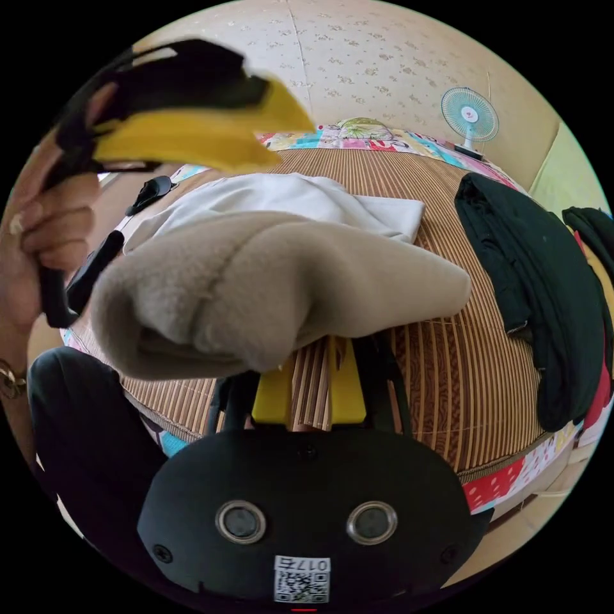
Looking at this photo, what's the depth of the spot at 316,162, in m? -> 0.439 m
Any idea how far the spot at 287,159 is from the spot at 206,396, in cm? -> 69.8 cm
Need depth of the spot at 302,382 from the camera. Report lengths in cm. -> 14.9 cm
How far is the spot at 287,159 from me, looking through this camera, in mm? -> 486 mm
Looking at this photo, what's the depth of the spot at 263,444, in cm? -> 4.6 cm
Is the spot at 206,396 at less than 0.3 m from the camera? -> yes
